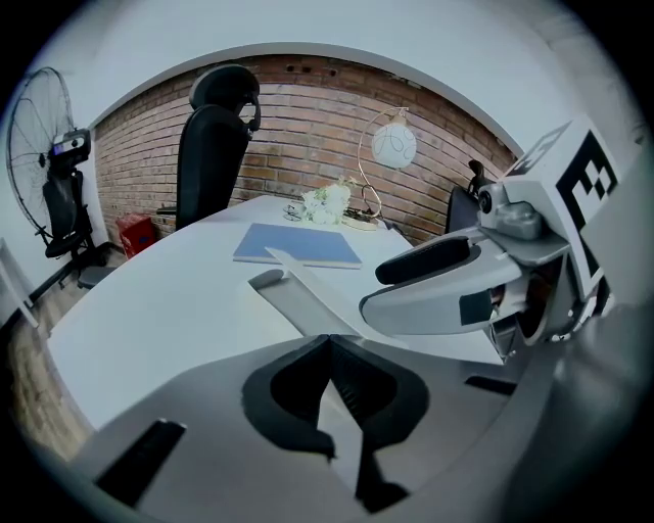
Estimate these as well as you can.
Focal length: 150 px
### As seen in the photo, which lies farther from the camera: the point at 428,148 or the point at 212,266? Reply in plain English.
The point at 428,148 is more distant.

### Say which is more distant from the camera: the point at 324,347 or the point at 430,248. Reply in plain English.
I'd go with the point at 430,248.

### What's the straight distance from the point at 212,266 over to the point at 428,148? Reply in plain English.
It comes to 92.8 cm.

